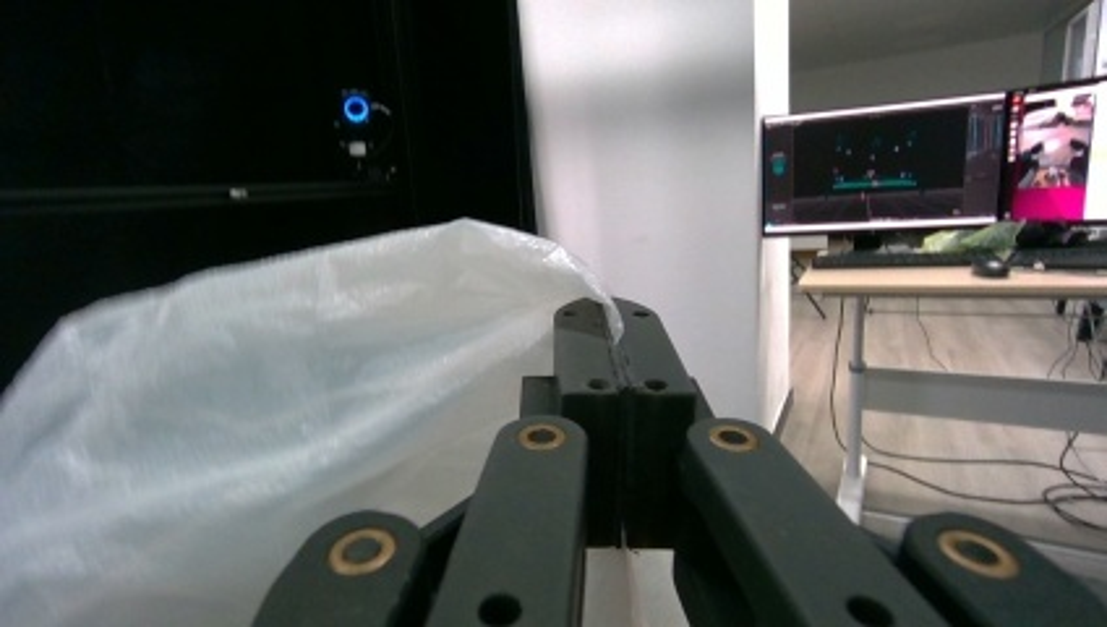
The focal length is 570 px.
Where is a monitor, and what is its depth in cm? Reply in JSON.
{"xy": [888, 165], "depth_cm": 157.5}
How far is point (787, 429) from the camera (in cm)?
219.4
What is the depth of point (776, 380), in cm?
212.2
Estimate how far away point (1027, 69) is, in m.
4.40
